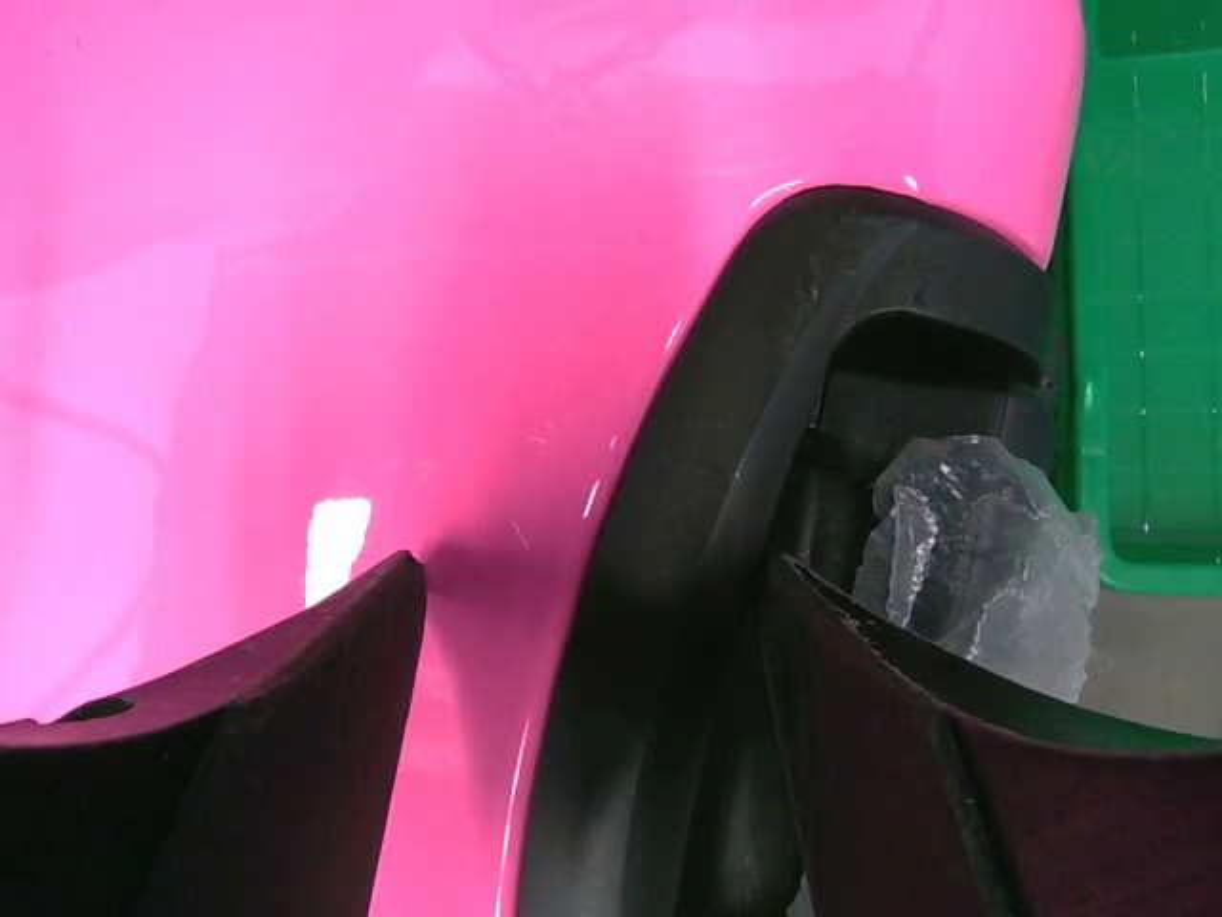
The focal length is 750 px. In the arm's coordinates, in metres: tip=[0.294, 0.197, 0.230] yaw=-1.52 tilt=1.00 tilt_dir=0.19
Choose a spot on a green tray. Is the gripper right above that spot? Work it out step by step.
Green tray: at (1142, 209)
Where the gripper would land: (592, 566)
Gap right in the picture: about 0.204 m
Gap up in the picture: about 0.155 m
Picture right, in the arm's axes = (cos(yaw), sin(yaw)) = (cos(-1.52), sin(-1.52)) = (0.051, -0.999)
Picture up, in the arm's axes = (-sin(yaw), cos(yaw)) = (0.999, 0.051)
Move = gap right * picture right + gap up * picture up = 0.204 * (0.051, -0.999) + 0.155 * (0.999, 0.051) = (0.165, -0.196) m
New position = tip + move = (0.294, 0.197) + (0.165, -0.196) = (0.459, 0.001) m
Length of the move = sqrt(0.165^2 + (-0.196)^2) = 0.256 m
Lined up (within 0.02 m)? 0.256 >= 0.02, so no
